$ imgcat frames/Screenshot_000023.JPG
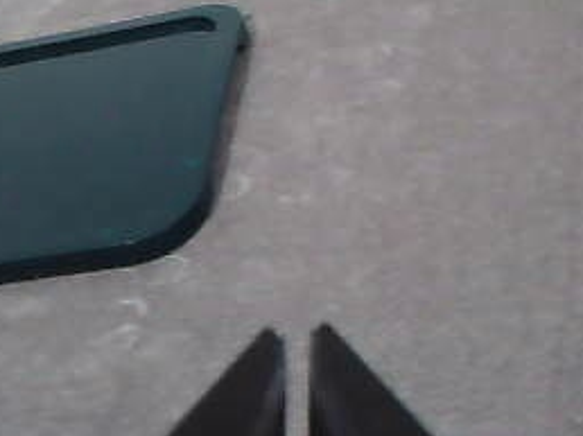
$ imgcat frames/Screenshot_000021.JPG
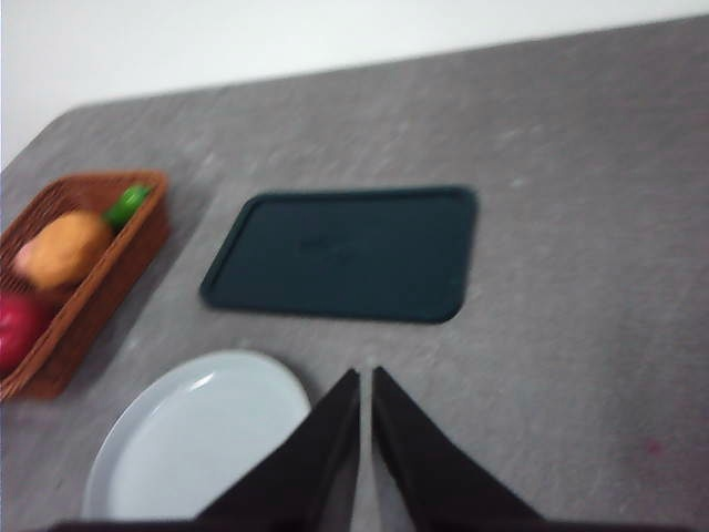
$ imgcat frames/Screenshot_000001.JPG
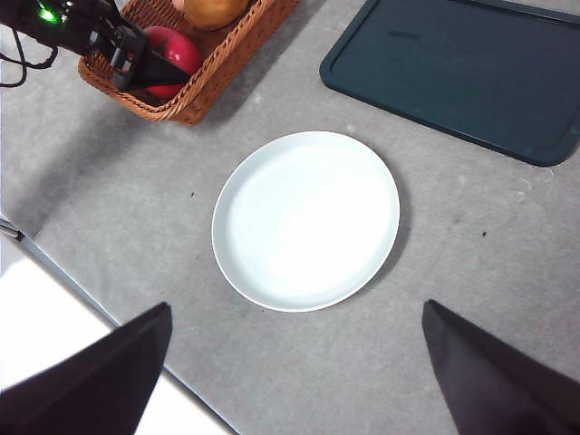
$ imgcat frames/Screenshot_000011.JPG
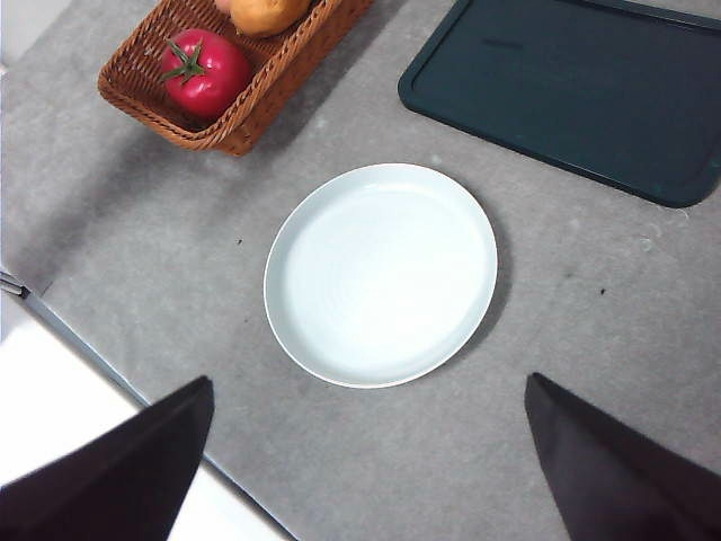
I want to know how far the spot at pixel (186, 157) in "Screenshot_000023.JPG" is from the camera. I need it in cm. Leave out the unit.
37.2

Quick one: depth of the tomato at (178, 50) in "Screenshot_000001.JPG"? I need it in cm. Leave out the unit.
45.7

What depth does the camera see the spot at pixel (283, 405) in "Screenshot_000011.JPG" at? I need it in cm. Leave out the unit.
39.0

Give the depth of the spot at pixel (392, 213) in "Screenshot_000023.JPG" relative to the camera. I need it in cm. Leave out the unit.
32.9

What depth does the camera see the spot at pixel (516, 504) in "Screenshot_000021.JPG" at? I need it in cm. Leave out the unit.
6.9

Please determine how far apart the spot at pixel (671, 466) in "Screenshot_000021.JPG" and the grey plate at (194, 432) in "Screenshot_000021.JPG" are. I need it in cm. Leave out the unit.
34.4

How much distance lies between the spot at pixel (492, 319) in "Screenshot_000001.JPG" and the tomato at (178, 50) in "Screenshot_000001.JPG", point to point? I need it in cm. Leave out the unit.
41.4

